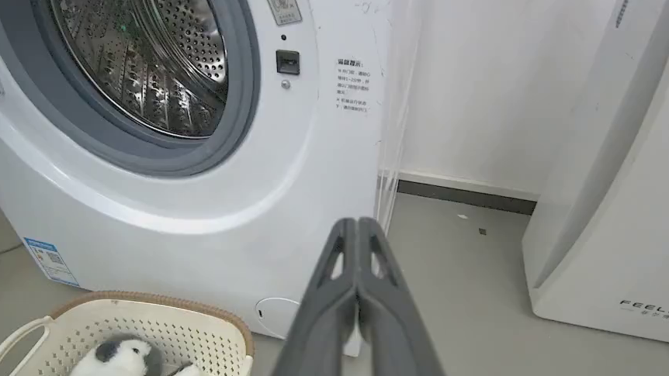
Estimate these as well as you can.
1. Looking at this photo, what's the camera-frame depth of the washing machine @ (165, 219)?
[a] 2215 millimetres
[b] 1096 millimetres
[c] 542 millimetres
c
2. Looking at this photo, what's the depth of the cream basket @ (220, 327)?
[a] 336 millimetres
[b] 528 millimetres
b
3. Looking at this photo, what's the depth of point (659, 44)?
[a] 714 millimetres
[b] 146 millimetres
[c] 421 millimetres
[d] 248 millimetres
c
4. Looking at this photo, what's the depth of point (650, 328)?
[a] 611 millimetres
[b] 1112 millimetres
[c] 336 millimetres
a
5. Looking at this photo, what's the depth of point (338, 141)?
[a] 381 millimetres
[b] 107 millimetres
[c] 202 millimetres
a
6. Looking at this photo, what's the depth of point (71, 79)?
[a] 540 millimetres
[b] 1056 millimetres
a
